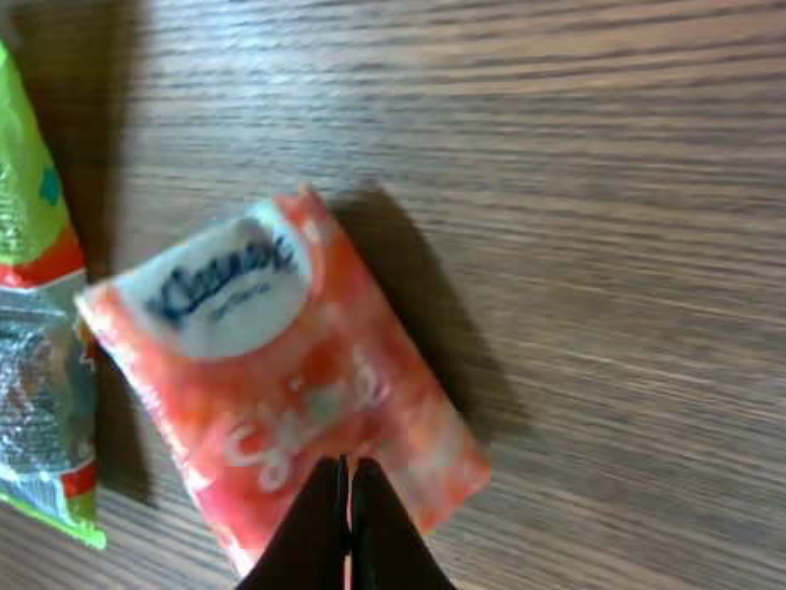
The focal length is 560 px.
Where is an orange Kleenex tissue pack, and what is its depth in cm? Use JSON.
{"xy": [247, 330], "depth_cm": 11.1}
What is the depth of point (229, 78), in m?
0.139
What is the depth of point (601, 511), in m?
0.120
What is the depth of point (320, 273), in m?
0.115
